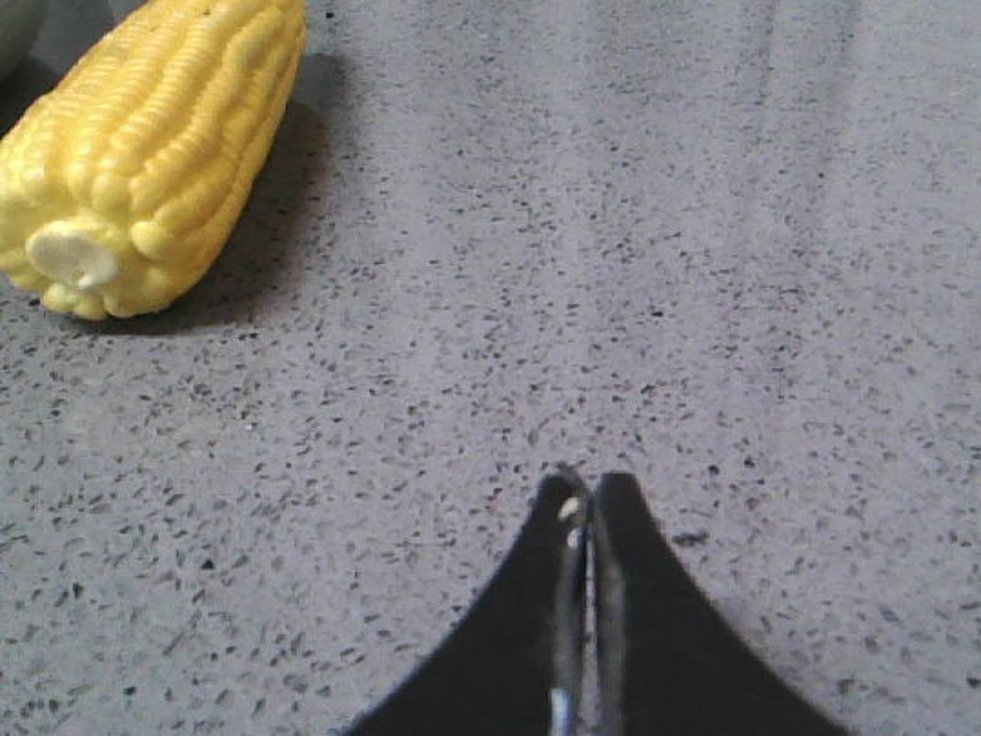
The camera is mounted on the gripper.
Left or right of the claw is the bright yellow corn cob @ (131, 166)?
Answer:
Left!
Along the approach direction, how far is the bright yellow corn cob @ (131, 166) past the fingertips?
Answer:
About 8.6 cm.
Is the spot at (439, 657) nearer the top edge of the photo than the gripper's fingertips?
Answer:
No.
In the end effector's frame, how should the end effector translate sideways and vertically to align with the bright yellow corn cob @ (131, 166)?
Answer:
Left: 9.4 cm, then up: 3.0 cm.
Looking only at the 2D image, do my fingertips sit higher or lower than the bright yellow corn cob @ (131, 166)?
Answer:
Lower.
